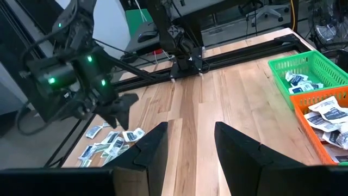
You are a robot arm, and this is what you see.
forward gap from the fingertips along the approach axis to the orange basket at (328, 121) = 175 millimetres
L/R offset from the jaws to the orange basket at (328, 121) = 252 millimetres right
